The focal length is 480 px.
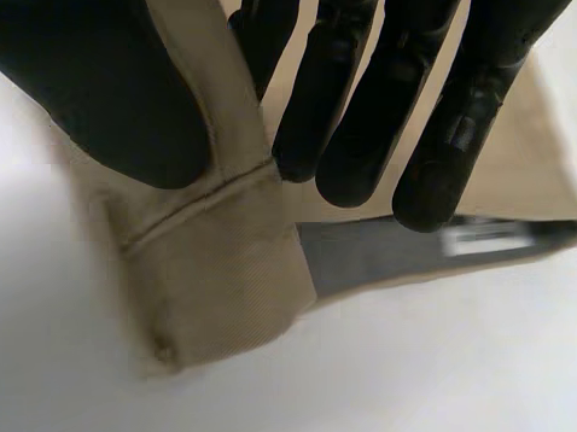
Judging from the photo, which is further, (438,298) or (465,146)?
(438,298)

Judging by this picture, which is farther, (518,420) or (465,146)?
(518,420)

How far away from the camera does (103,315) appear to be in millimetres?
180

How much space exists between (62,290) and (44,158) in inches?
2.06

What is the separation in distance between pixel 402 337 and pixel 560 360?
0.111 metres

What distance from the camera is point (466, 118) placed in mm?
111

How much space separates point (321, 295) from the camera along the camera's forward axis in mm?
218

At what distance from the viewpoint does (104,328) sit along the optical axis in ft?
0.588

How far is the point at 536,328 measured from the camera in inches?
10.73

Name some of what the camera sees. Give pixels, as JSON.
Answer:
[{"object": "label", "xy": [488, 240]}, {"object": "shorts", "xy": [216, 260]}]

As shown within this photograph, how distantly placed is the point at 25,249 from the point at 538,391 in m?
0.265

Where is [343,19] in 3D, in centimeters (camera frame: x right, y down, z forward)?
(1.5, -5.4, 13.1)

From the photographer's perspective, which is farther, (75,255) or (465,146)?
(75,255)

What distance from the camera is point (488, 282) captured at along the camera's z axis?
0.874ft

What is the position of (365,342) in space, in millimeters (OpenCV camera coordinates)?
(36, 59, 223)

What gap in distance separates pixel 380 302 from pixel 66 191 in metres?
0.149

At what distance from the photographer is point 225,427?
0.616 ft

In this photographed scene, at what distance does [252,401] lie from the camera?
0.194m
